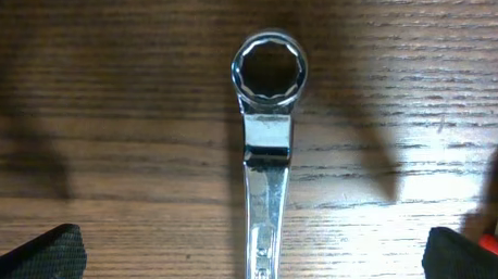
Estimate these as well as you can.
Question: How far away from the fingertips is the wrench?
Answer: 37 millimeters

